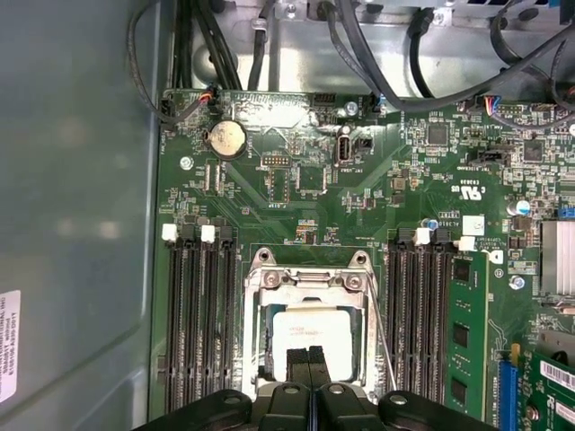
Guess how far the point at (172,180) is from the lens. I need it in millimetres.
Maybe 205 millimetres.
Let me know the depth of the cpu cover at pixel (310,287). I need it in millimetres.
Around 198 millimetres.
Distance of the lever at pixel (382,328) from the lens? I need it in millimetres.
Close to 201 millimetres.
Depth of the point at (356,193) from the viewer? I need it in millimetres.
Maybe 207 millimetres.
